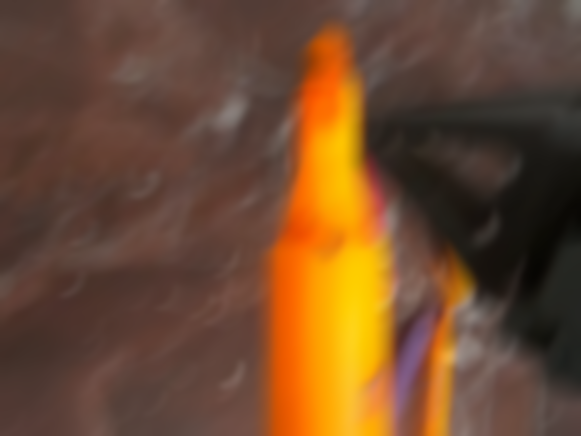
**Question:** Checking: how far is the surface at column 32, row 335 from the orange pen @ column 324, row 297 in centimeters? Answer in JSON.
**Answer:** {"result_cm": 24.2}

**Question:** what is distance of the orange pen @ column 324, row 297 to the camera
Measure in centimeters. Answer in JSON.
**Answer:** {"result_cm": 5.8}

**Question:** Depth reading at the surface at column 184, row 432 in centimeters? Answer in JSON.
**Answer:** {"result_cm": 28.0}

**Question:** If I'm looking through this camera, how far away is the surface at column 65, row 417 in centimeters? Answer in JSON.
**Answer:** {"result_cm": 25.8}

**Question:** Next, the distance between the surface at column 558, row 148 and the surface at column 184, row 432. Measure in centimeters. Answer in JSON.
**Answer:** {"result_cm": 22.7}

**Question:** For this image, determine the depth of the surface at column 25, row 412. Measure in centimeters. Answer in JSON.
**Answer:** {"result_cm": 25.1}

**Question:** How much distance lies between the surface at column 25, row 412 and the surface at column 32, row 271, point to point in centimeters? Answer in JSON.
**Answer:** {"result_cm": 6.1}

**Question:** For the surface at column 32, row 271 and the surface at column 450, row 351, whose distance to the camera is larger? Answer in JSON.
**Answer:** {"result": "surface at column 450, row 351"}

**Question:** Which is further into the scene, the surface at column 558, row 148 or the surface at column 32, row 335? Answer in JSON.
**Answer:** {"result": "surface at column 32, row 335"}

